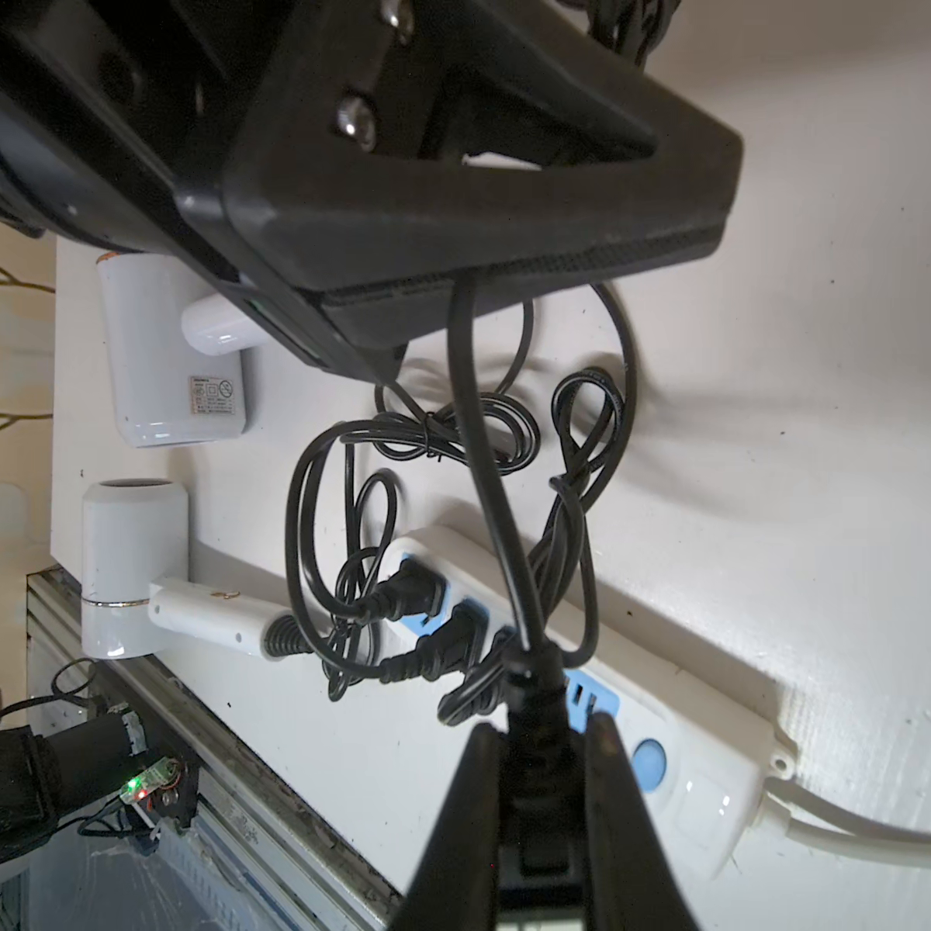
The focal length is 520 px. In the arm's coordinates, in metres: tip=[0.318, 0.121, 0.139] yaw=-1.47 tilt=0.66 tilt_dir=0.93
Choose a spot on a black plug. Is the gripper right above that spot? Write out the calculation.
Black plug: at (536, 750)
Spot straight below the gripper: (534, 754)
Gap right in the picture ≈ 0.003 m
Gap up in the picture ≈ 0.004 m
Picture right, in the arm's axes = (cos(yaw), sin(yaw)) = (cos(-1.47), sin(-1.47)) = (0.101, -0.995)
Picture up, in the arm's axes = (-sin(yaw), cos(yaw)) = (0.995, 0.101)
Move = gap right × picture right + gap up × picture up = 0.003 × (0.101, -0.995) + 0.004 × (0.995, 0.101) = (0.004, -0.003) m
Target = tip + move = (0.318, 0.121) + (0.004, -0.003) = (0.322, 0.118) m
Distance to move = √(0.004² + (-0.003)²) = 0.005 m
Lined up (within 0.02 m)? 0.005 < 0.02, so yes
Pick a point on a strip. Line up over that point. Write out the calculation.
Strip: at (687, 774)
Spot straight below the gripper: (534, 754)
Gap right in the picture ≈ 0.002 m
Gap up in the picture ≈ -0.060 m
Picture right, in the arm's axes = (cos(yaw), sin(yaw)) = (cos(-1.47), sin(-1.47)) = (0.101, -0.995)
Picture up, in the arm's axes = (-sin(yaw), cos(yaw)) = (0.995, 0.101)
Move = gap right × picture right + gap up × picture up = 0.002 × (0.101, -0.995) + (-0.060) × (0.995, 0.101) = (-0.059, -0.008) m
Target = tip + move = (0.318, 0.121) + (-0.059, -0.008) = (0.259, 0.113) m
Distance to move = √((-0.059)² + (-0.008)²) = 0.060 m
Lined up before the move (within 0.02 m)? 0.060 ≥ 0.02, so no
